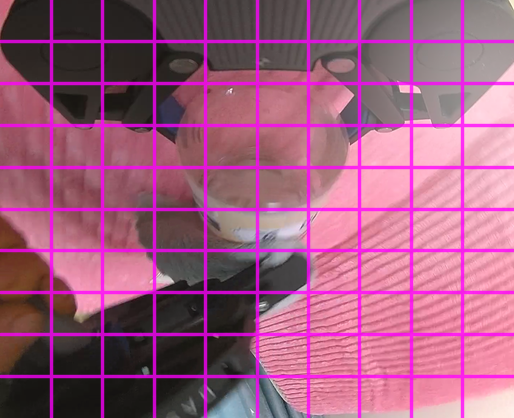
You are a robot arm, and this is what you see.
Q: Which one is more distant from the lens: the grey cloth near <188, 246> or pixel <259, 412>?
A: pixel <259, 412>
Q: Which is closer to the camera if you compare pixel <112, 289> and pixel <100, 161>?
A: pixel <100, 161>
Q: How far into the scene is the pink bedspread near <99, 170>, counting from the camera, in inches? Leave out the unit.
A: 6.3
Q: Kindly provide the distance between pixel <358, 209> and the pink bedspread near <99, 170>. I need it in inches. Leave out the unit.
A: 12.6
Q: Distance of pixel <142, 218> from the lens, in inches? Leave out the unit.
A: 7.4
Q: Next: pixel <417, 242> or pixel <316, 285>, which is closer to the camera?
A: pixel <417, 242>
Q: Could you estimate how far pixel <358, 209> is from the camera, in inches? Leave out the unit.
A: 14.1
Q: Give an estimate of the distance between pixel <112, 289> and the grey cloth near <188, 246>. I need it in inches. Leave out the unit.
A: 12.0
